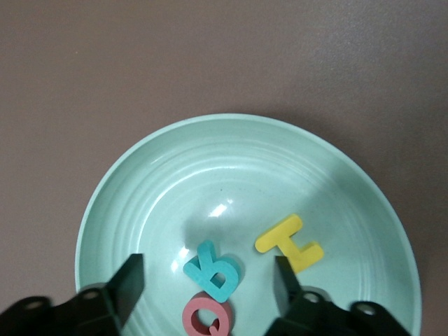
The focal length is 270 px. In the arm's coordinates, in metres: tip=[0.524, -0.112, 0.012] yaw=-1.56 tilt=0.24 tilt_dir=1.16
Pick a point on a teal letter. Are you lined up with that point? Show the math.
Teal letter: pixel (213, 271)
Where the gripper would land: (213, 268)
Gap right in the image ≈ 0.000 m
Gap up in the image ≈ -0.002 m
Image right, in the arm's axes = (cos(yaw), sin(yaw)) = (cos(-1.56), sin(-1.56)) = (0.011, -1.000)
Image up, in the arm's axes = (-sin(yaw), cos(yaw)) = (1.000, 0.011)
Move = gap right × image right + gap up × image up = 0.000 × (0.011, -1.000) + (-0.002) × (1.000, 0.011) = (-0.002, 0.000) m
New position = tip + move = (0.524, -0.112) + (-0.002, 0.000) = (0.522, -0.112) m
Length of the move = √((-0.002)² + 0.000²) = 0.002 m
Lined up (within 0.02 m)? 0.002 < 0.02, so yes
